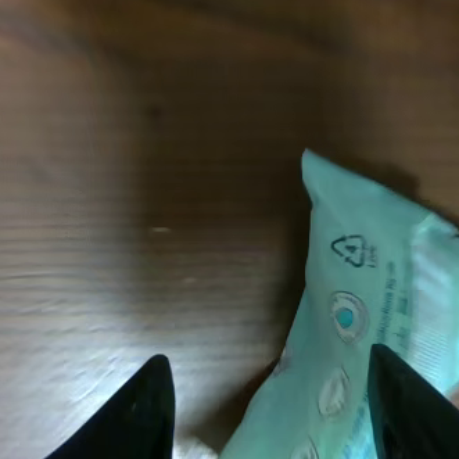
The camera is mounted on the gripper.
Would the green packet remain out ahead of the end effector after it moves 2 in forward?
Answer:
no
